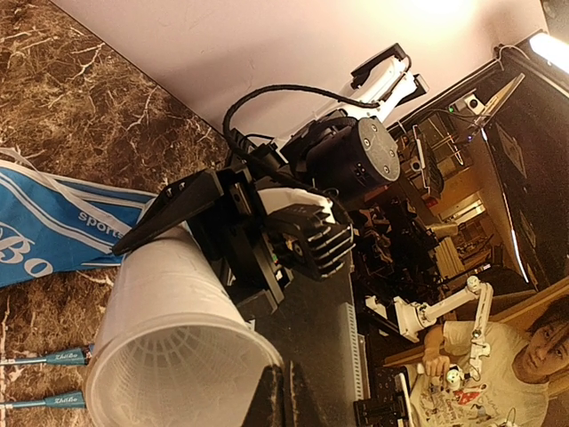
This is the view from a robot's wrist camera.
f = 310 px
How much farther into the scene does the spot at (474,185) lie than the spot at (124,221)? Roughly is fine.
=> ~411 centimetres.
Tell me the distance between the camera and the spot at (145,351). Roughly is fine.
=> ~10 centimetres.
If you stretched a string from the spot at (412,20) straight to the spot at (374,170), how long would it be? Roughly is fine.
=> ~62 centimetres.
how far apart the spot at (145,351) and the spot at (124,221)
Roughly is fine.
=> ~35 centimetres.
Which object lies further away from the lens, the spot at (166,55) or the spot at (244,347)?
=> The spot at (166,55).
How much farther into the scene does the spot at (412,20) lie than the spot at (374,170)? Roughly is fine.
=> ~36 centimetres.
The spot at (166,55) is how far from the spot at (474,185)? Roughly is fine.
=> ~533 centimetres.
